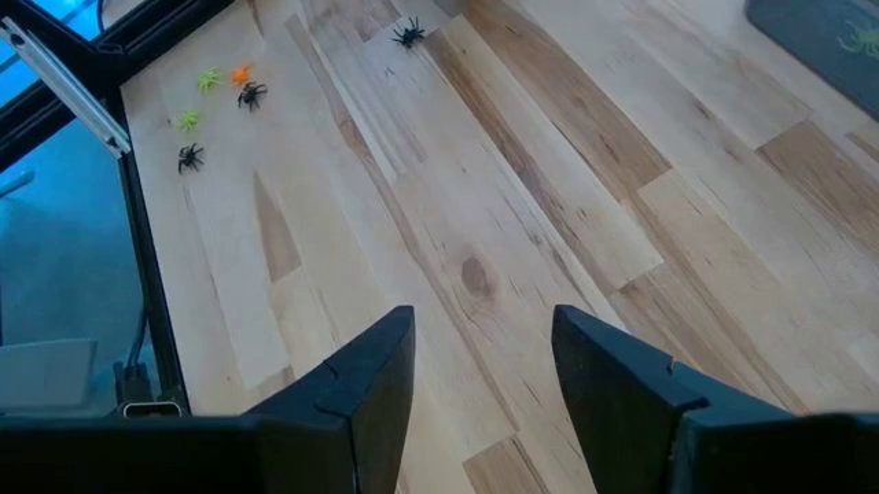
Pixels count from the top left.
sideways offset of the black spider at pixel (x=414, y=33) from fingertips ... 43 millimeters left
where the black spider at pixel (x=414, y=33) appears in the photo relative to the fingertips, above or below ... above
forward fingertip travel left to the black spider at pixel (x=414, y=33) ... 358 millimeters
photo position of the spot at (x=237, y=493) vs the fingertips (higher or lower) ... lower
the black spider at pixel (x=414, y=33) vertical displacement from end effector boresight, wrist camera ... 96 millimeters up
